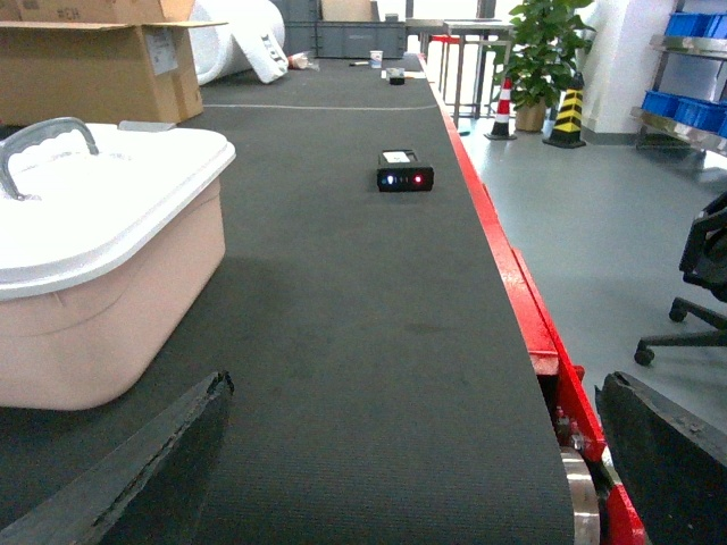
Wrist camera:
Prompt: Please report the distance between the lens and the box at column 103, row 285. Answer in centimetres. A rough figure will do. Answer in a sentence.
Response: The photo places the box at column 103, row 285 at a depth of 32 cm.

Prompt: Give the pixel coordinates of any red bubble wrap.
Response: I can't find the red bubble wrap in this picture.

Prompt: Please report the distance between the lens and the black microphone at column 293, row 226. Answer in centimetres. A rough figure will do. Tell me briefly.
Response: The camera can't see the black microphone from here.

